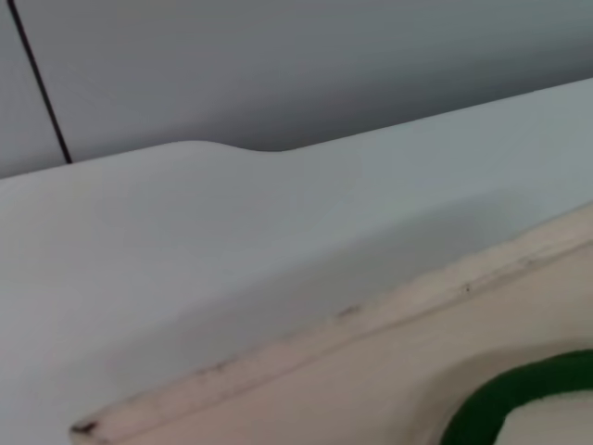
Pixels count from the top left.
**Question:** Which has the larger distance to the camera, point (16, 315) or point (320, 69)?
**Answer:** point (320, 69)

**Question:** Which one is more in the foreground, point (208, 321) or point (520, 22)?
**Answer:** point (208, 321)

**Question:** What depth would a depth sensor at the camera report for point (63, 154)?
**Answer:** 31.6 centimeters

